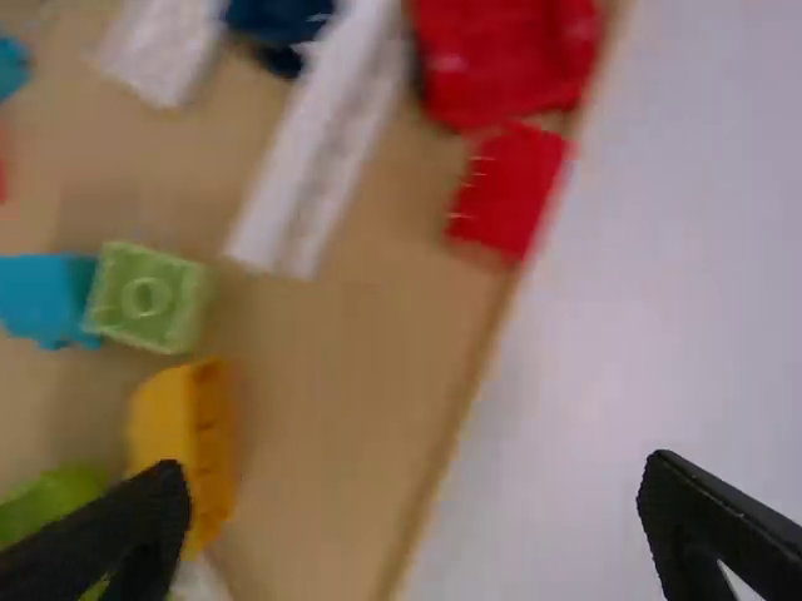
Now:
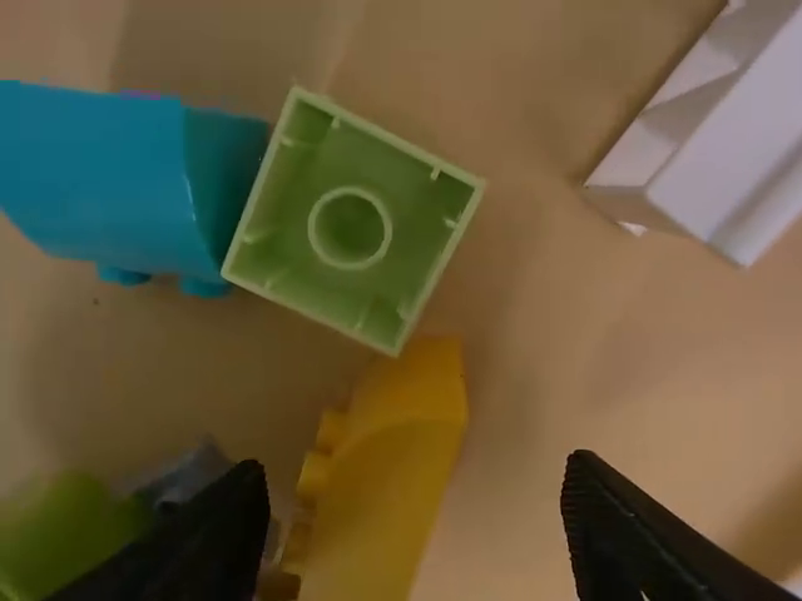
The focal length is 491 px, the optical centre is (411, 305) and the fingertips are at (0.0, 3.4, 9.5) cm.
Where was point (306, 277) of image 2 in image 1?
[134, 327]
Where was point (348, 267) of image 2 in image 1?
[143, 315]
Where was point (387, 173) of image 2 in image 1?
[162, 271]
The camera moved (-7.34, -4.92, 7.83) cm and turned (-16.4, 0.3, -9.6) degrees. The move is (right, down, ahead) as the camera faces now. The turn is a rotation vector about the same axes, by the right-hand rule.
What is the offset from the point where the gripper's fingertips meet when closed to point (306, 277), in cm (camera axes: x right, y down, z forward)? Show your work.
In image 1: (134, 327)
Lens distortion: small
With the camera's turn undone = (134, 327) rotated by (16.4, -0.3, 9.6) degrees = (131, 135)
Parallax in x = 131 − 306 = -175 px
Pixels from centre = 131 − 411 = -280 px
Depth = (focal length × move right − pixels from centre × move ahead) ÷ parallax = (491 × (-7.34) − (-280) × 7.83) ÷ (-175) = (-3603.94 − (-2192.4)) ÷ (-175) = -1411.54 ÷ (-175) = 8.1 cm
Right of the camera = (x − centre x) × depth ÷ focal length = (306 − 411) × 8.1 ÷ 491 = -1.7 cm
Down from the camera = (y − centre y) × depth ÷ focal length = (277 − 305) × 8.1 ÷ 491 = -0.5 cm
Offset = (right, down, depth) − fingertips = (-1.7, -0.5, 8.1) − (0.0, 3.4, 9.5) = (-1.7, -3.9, -1.4) cm
Between the fingers? no
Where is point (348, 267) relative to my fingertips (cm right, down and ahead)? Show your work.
In image 1: (143, 315)
Lens distortion: small
With the camera's turn undone = (143, 315) rotated by (16.4, -0.3, 9.6) degrees = (141, 123)
Parallax in x = 141 − 348 = -207 px
Pixels from centre = 141 − 411 = -270 px
Depth = (focal length × move right − pixels from centre × move ahead) ÷ parallax = (491 × (-7.34) − (-270) × 7.83) ÷ (-207) = (-3603.94 − (-2114.1)) ÷ (-207) = -1489.84 ÷ (-207) = 7.2 cm
Right of the camera = (x − centre x) × depth ÷ focal length = (348 − 411) × 7.2 ÷ 491 = -0.9 cm
Down from the camera = (y − centre y) × depth ÷ focal length = (267 − 305) × 7.2 ÷ 491 = -0.6 cm
Offset = (right, down, depth) − fingertips = (-0.9, -0.6, 7.2) − (0.0, 3.4, 9.5) = (-0.9, -4.0, -2.3) cm
Between the fingers? no
